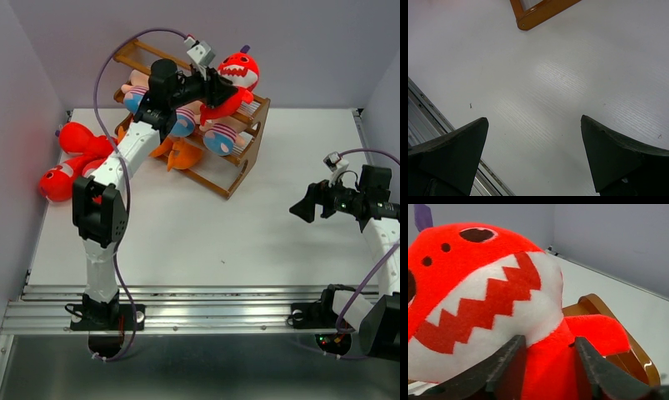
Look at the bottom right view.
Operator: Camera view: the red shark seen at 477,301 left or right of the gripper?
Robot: left
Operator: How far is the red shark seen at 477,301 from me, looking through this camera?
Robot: approximately 124 mm
